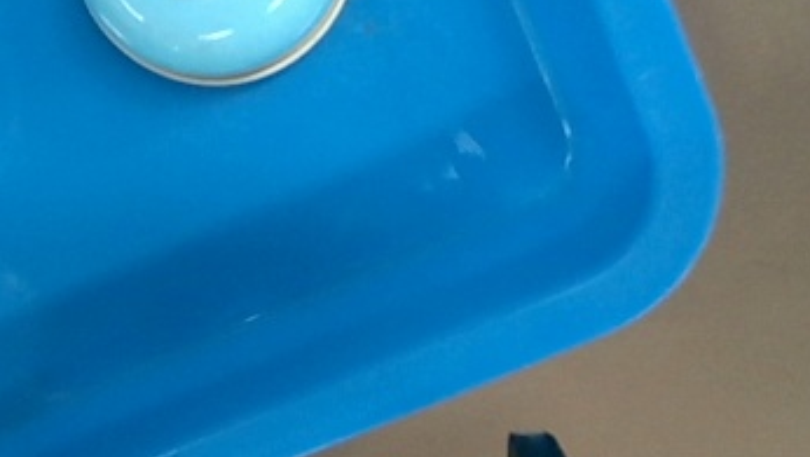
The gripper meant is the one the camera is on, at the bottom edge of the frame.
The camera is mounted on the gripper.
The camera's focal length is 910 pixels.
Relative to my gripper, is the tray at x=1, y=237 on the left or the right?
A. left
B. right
A
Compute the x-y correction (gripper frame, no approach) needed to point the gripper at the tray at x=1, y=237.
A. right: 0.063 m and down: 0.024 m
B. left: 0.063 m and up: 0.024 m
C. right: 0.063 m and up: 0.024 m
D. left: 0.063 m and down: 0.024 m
B
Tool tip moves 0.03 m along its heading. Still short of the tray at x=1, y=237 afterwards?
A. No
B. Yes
B
